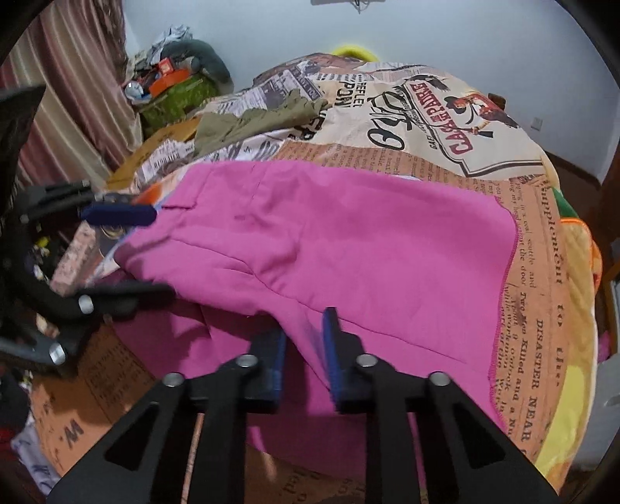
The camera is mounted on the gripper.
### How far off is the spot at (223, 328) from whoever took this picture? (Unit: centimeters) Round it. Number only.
13

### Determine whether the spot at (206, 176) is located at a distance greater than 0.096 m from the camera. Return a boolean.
True

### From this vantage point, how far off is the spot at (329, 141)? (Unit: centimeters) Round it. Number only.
33

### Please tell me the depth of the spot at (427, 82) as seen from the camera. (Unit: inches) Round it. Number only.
14

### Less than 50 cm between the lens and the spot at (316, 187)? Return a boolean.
True

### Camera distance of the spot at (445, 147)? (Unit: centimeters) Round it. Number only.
29

